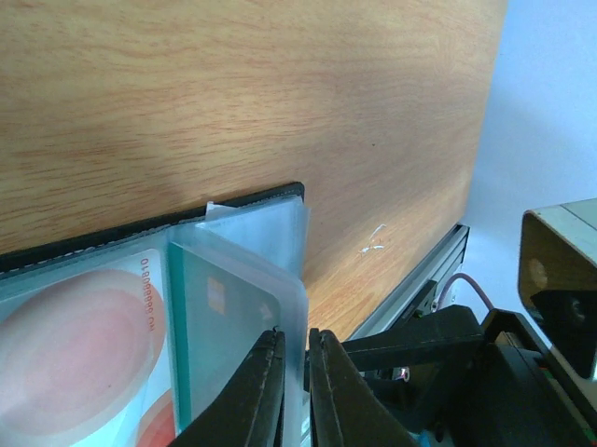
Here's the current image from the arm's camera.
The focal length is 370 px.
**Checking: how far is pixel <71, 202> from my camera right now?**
about 10.1 centimetres

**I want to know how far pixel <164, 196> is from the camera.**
about 12.5 centimetres

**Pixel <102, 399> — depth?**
about 11.8 centimetres

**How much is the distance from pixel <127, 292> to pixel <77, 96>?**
about 6.1 centimetres

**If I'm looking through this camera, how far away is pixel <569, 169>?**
about 53.3 centimetres

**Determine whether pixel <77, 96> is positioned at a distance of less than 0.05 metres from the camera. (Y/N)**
N

